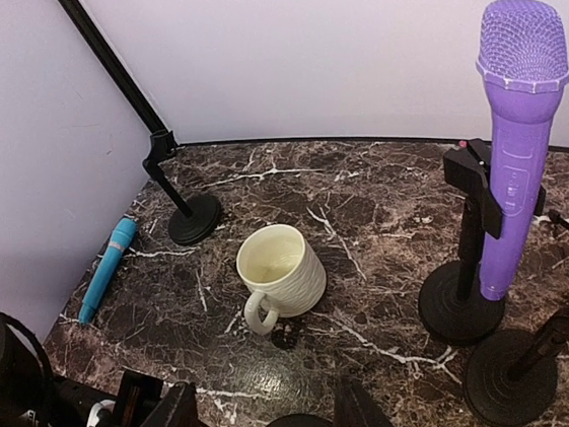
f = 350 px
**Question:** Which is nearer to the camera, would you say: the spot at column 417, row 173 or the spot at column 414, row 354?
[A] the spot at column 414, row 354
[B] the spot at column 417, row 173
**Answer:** A

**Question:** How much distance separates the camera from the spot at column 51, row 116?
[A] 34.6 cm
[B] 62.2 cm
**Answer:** B

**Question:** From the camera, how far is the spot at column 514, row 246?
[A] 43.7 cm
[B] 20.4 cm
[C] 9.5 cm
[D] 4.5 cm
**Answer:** B

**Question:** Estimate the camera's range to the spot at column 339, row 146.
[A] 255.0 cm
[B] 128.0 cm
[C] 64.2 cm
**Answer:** C

